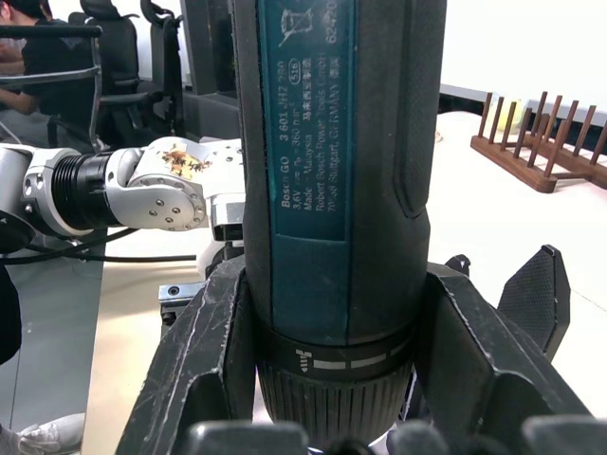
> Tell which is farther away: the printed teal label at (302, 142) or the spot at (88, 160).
Between the printed teal label at (302, 142) and the spot at (88, 160), the greater distance from the camera belongs to the spot at (88, 160).
